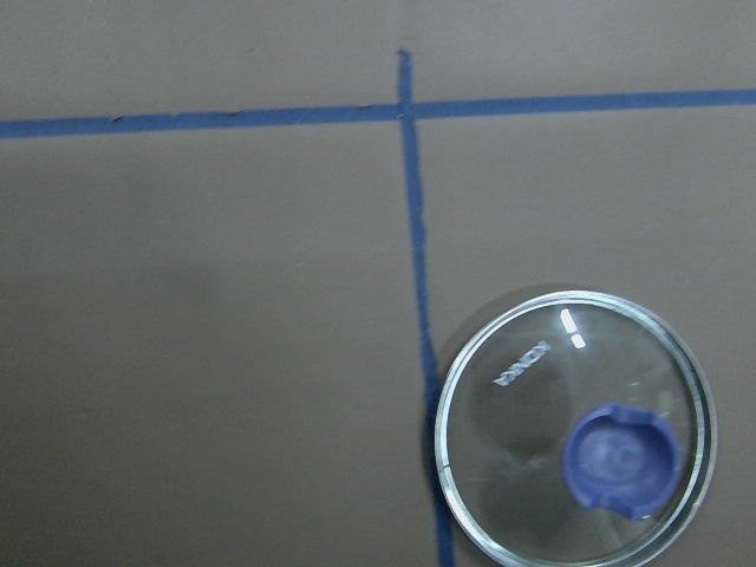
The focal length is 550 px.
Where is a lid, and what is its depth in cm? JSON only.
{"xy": [568, 386], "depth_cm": 32.5}
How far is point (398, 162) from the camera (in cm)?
32.4
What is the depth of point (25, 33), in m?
0.305
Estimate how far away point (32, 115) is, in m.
0.305
